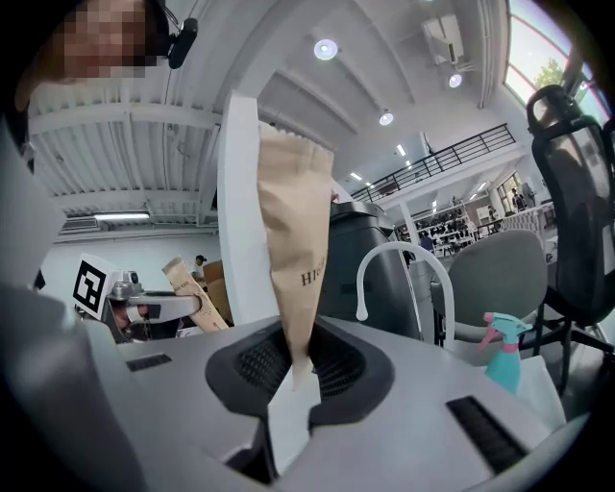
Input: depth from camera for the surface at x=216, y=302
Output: 149.3 cm
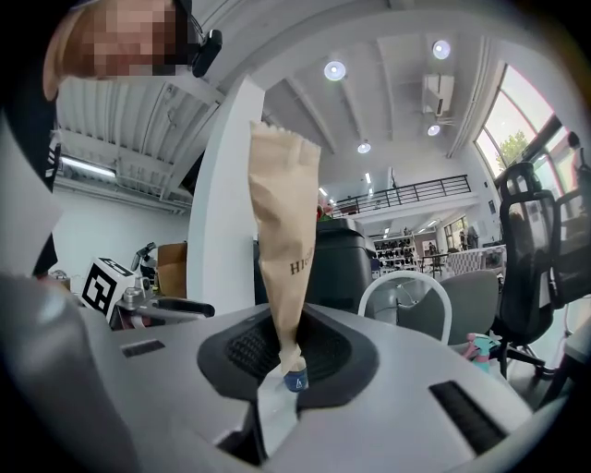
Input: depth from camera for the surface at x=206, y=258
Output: 45.3 cm
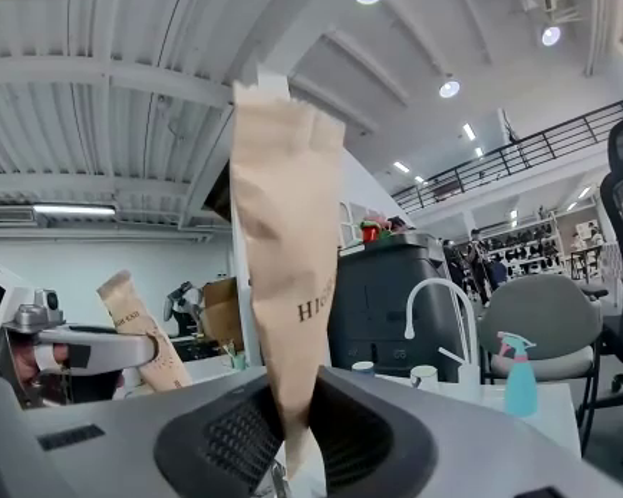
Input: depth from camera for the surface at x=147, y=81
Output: 117.0 cm
